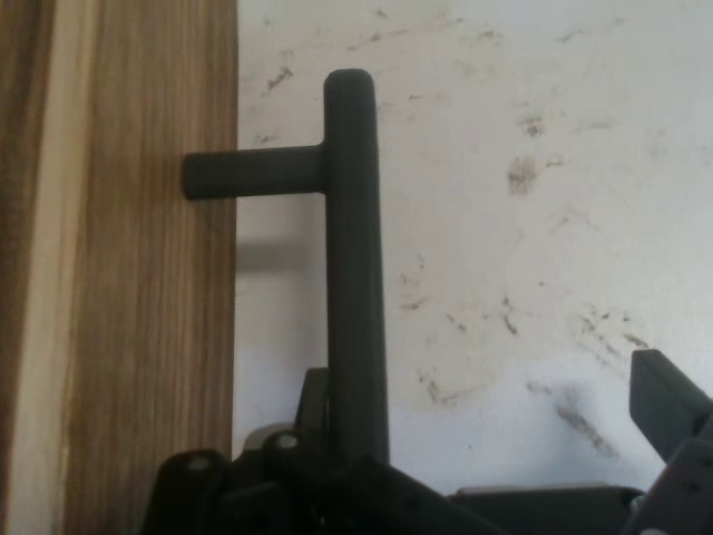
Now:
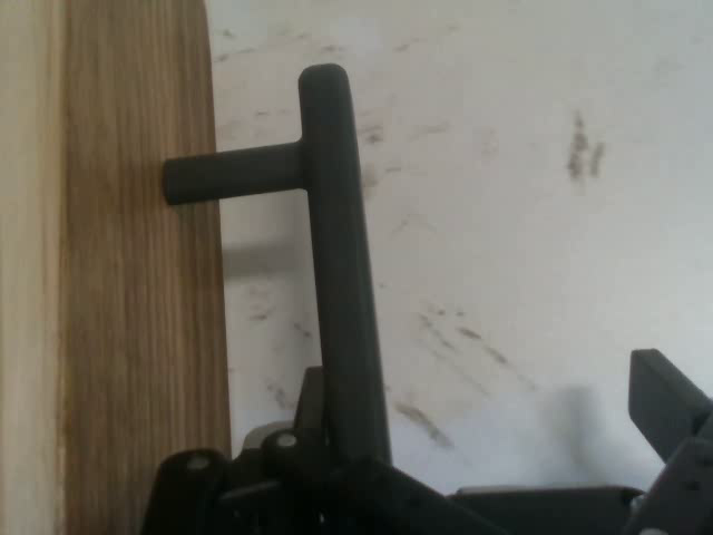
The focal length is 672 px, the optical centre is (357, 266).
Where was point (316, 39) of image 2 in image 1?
[476, 25]
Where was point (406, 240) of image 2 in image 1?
[567, 238]
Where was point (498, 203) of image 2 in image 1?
[668, 206]
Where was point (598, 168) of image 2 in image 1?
out of view
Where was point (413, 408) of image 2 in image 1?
[573, 412]
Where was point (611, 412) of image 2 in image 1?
out of view
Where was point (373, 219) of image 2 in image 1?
[532, 214]
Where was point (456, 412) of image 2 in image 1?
[618, 420]
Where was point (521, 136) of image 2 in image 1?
[694, 139]
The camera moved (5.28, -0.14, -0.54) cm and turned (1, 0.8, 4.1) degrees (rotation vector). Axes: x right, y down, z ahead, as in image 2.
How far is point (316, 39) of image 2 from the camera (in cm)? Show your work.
Match in image 1: (476, 25)
Lens distortion: small
Without the rotation = (476, 25) rotated by (-1, -0.8, -4.1) degrees = (449, 31)
Shift in x = 449 − 316 = 133 px
Pixels from centre = 449 − 357 = 92 px
Depth = (focal length × move right − pixels from centre × move ahead) / shift = (672 × 5.28 − 92 × (-0.54)) / 133 = (3548.16 − (-49.68)) / 133 = 3597.84 / 133 = 27.1 cm
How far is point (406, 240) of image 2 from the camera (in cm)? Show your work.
Match in image 1: (567, 238)
Lens distortion: small
Without the rotation = (567, 238) rotated by (-1, -0.8, -4.1) degrees = (554, 235)
Shift in x = 554 − 406 = 148 px
Pixels from centre = 554 − 357 = 197 px
Depth = (focal length × move right − pixels from centre × move ahead) / shift = (672 × 5.28 − 197 × (-0.54)) / 148 = (3548.16 − (-106.38)) / 148 = 3654.54 / 148 = 24.7 cm
